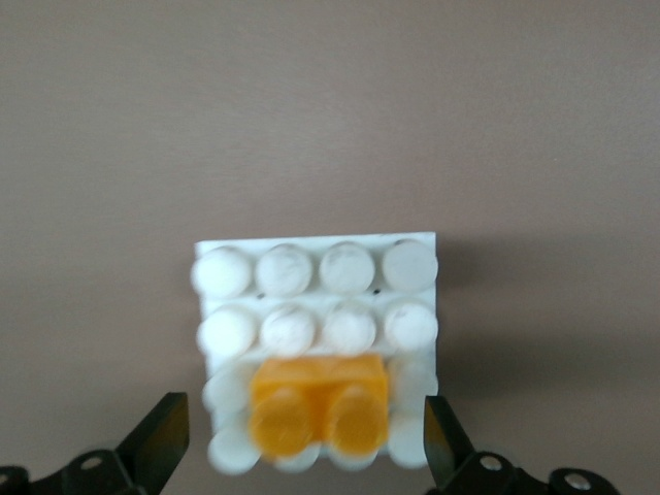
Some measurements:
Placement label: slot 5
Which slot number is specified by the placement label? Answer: Slot 5
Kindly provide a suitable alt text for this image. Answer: A robotic gripper is positioned around stacked white and orange toy bricks.
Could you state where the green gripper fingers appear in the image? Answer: The gripper fingers are black rather than green, and they appear at the lower left and lower right.
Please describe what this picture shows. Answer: The picture shows a small orange-yellow toy brick on top of a white studded brick or plate, with two dark gripper fingers on either side against a plain brownish-grey surface.
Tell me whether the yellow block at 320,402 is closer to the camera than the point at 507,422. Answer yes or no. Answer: Yes
